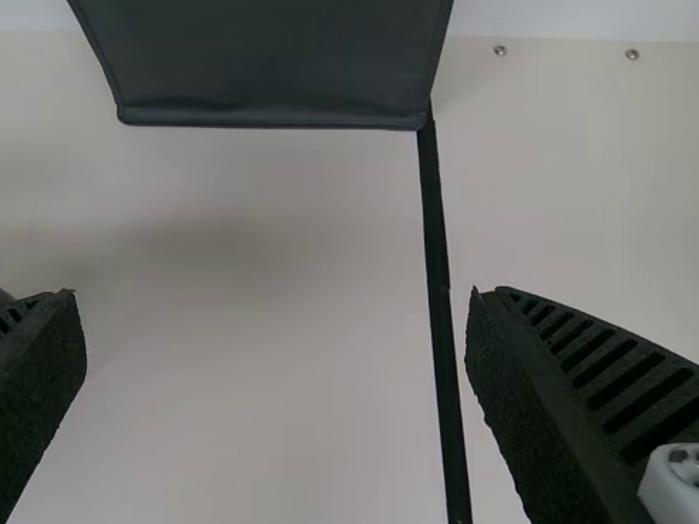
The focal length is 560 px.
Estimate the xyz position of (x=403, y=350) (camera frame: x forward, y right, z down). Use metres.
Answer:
(0.446, 0.042, 0.070)

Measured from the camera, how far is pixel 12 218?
18.45 inches

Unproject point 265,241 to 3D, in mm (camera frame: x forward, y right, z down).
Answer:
(478, -72, -18)

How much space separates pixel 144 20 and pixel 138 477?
341mm

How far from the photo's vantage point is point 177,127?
52.1 centimetres

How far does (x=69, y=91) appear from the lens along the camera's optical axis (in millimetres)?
531

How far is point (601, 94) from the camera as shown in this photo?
1.885 feet

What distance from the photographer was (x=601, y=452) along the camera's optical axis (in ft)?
0.237

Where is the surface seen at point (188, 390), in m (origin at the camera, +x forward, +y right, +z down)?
(0.419, -0.123, 0.098)

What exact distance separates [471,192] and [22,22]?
48.4 cm

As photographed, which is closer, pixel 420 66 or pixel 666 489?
pixel 666 489

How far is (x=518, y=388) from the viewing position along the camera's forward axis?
0.091 metres

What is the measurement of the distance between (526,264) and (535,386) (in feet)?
1.378

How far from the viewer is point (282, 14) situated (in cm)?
42.1

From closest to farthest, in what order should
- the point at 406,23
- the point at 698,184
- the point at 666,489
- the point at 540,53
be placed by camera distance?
the point at 666,489, the point at 406,23, the point at 698,184, the point at 540,53

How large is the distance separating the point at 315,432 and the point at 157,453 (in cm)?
11.6

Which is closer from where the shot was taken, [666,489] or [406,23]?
[666,489]

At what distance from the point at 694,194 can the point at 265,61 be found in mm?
405

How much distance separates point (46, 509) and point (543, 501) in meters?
0.404

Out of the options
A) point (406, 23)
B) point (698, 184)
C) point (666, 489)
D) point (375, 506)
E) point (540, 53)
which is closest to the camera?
point (666, 489)

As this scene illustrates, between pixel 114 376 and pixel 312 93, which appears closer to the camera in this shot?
pixel 114 376

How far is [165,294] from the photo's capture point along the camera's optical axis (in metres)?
0.451

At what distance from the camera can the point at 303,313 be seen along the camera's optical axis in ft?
1.485
